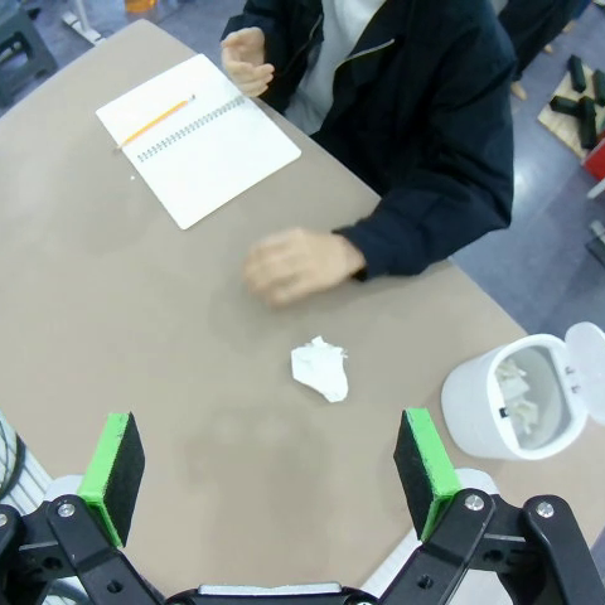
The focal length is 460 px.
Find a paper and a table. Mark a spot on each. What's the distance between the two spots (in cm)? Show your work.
Paper: pixel (320, 368), depth ≈ 56.9 cm
Table: pixel (58, 290), depth ≈ 56.6 cm
Gap across the image ≈ 37.3 cm
Depth gap = 56.9 - 56.6 = 0.3 cm
Distance = √(gap across the image² + depth gap²) = √(37.3² + 0.3²) = 37.3 cm
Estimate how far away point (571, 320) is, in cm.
165.4
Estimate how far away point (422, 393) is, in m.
0.583
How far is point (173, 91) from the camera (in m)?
0.666
